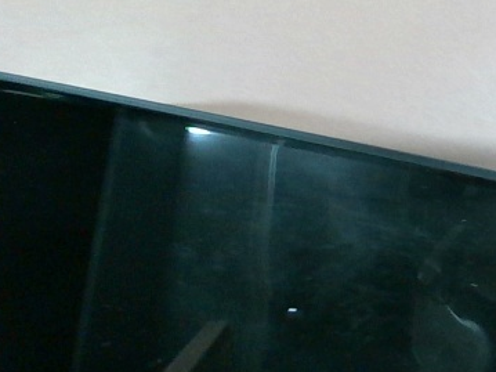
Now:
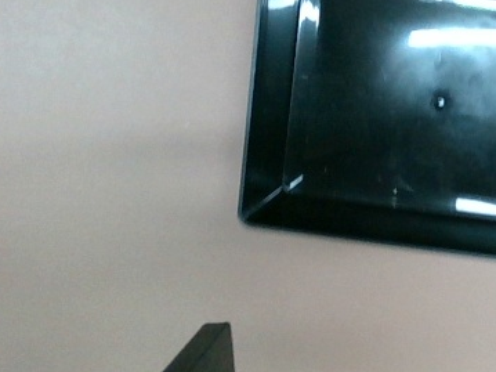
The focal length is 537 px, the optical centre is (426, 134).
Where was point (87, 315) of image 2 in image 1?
out of view
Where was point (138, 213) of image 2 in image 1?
out of view
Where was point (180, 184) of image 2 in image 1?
out of view
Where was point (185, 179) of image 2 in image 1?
out of view
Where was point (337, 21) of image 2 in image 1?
[164, 174]
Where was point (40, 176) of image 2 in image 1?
out of view
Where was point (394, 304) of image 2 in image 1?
out of view
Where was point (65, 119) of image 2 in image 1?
out of view
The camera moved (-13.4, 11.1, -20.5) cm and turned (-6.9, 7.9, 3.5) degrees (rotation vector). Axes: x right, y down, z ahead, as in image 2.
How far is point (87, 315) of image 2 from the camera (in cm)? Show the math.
Same point in image 1: out of view, so can't triangulate
Depth by eye: about 57.6 cm
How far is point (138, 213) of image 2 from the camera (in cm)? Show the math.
Same point in image 1: out of view, so can't triangulate
Depth by eye: about 56.3 cm
